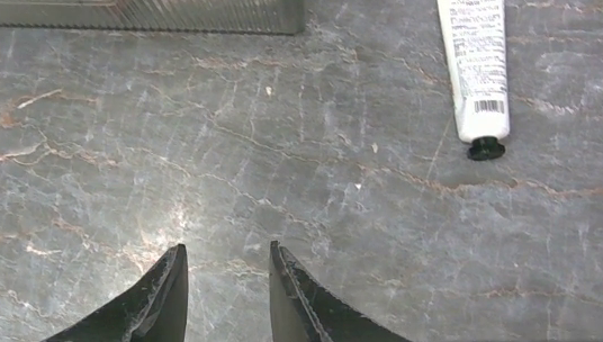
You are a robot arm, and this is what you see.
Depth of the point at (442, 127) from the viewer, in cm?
29.1 centimeters
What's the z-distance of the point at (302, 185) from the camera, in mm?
287 millimeters
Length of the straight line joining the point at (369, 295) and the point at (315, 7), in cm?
17.8 centimeters
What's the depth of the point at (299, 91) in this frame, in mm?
301 millimeters
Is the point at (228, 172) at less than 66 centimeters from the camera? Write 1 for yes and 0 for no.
1
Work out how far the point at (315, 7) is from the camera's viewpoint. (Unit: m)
0.314 meters
